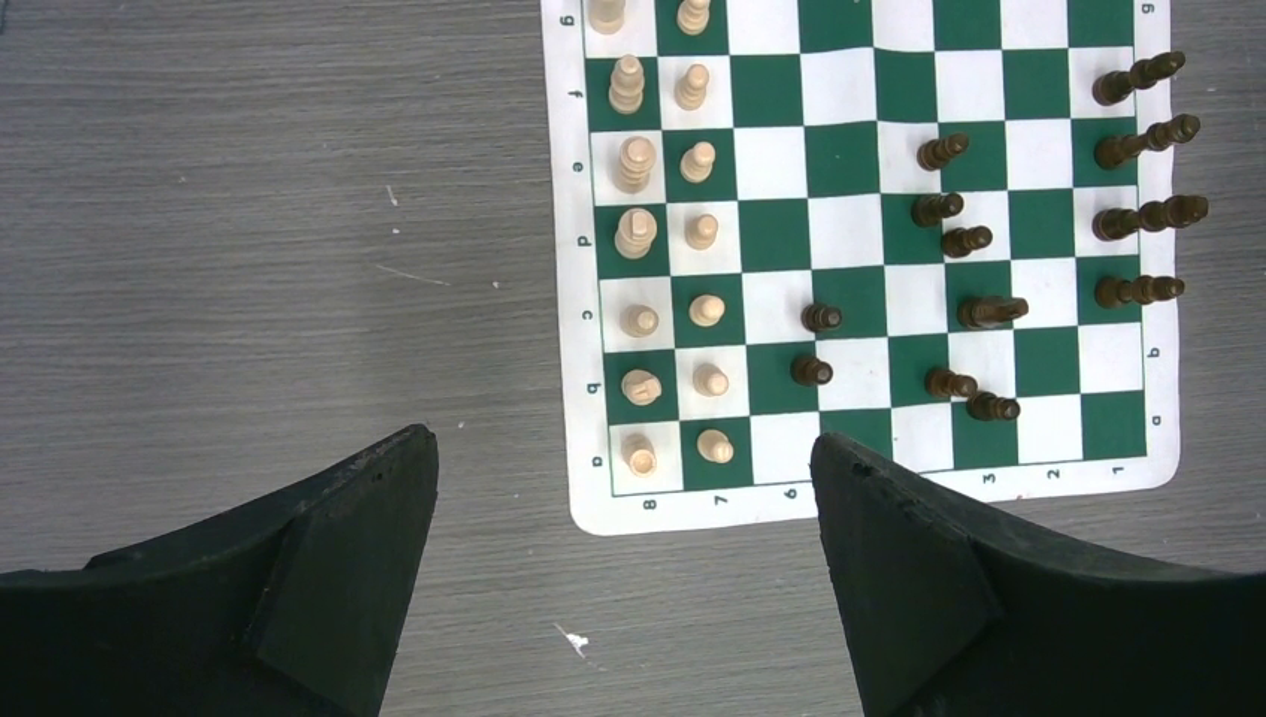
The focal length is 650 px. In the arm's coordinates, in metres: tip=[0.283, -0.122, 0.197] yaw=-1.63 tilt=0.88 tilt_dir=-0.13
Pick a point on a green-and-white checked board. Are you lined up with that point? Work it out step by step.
Green-and-white checked board: at (850, 78)
Going straight down, the gripper lands at: (596, 400)
Gap right in the picture ≈ 0.130 m
Gap up in the picture ≈ 0.166 m
Picture right, in the arm's axes = (cos(yaw), sin(yaw)) = (cos(-1.63), sin(-1.63)) = (-0.059, -0.998)
Picture up, in the arm's axes = (-sin(yaw), cos(yaw)) = (0.998, -0.059)
Move = gap right × picture right + gap up × picture up = 0.130 × (-0.059, -0.998) + 0.166 × (0.998, -0.059) = (0.158, -0.140) m
Goal = tip + move = (0.283, -0.122) + (0.158, -0.140) = (0.441, -0.262) m
Length of the move = √(0.158² + (-0.140)²) = 0.211 m
Lined up (within 0.02 m)? 0.211 ≥ 0.02, so no
